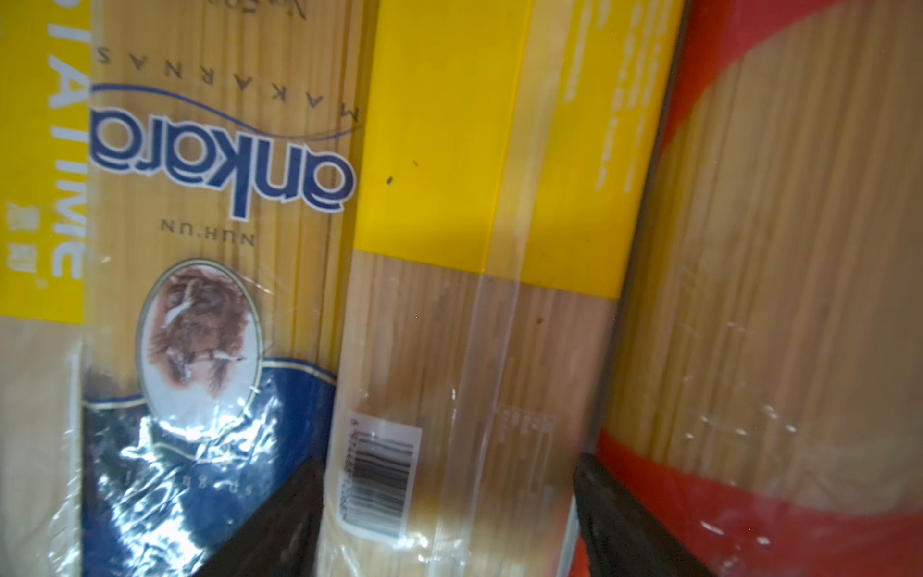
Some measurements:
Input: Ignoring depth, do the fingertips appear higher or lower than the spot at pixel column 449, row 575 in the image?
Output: Higher.
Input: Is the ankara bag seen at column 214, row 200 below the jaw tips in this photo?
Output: No.
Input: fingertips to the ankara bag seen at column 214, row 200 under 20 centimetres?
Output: Yes.
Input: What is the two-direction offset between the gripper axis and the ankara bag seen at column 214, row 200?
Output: Left: 6.8 centimetres, then up: 6.5 centimetres.
